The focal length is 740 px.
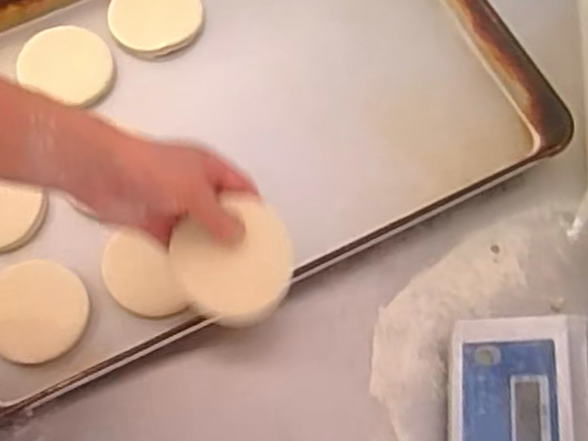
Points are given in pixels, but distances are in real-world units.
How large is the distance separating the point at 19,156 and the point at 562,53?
1.909 ft

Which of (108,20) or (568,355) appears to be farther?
(108,20)

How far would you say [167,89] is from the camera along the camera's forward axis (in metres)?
0.762

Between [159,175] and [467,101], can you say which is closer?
[159,175]

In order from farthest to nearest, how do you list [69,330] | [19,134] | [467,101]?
1. [467,101]
2. [69,330]
3. [19,134]

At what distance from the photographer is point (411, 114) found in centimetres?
74.1

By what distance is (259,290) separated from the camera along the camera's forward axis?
0.568m

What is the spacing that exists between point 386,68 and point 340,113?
2.59 inches

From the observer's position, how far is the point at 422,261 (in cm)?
69.2

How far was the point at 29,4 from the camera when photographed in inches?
29.40

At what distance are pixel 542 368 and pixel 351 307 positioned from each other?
17.1cm

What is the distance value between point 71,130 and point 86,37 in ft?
0.955

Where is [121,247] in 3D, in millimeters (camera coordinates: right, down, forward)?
(-159, 24, 668)

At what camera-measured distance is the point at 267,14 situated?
77.6cm

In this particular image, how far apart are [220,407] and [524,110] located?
0.406m

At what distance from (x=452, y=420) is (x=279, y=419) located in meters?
0.143

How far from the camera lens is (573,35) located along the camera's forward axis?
795mm

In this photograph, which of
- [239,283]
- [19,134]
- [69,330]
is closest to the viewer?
[19,134]

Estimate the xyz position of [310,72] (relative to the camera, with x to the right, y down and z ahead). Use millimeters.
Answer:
(16, -154, 760)

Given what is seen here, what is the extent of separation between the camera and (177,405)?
64.8 centimetres

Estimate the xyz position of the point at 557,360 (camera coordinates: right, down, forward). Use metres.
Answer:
(0.200, 0.106, 0.579)

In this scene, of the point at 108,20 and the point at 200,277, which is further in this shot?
the point at 108,20

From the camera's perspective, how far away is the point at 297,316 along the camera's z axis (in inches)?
26.94
